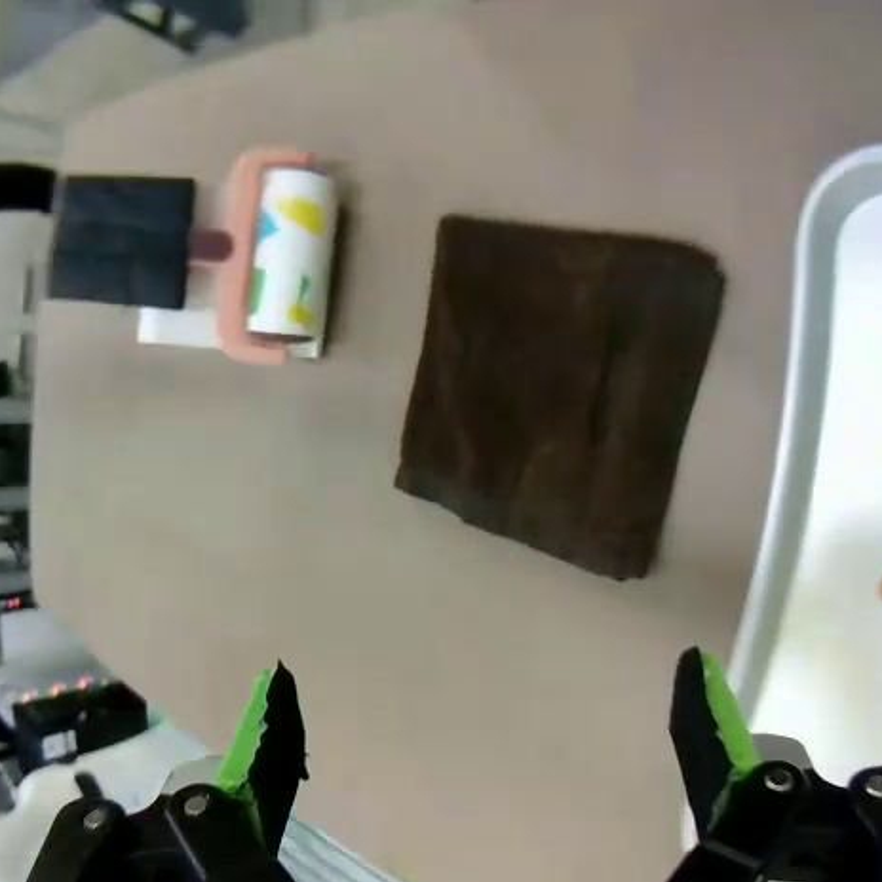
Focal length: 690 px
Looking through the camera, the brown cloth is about 32.5 centimeters away.
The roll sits 38.9 centimeters from the camera.
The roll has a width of 4.6 centimeters.
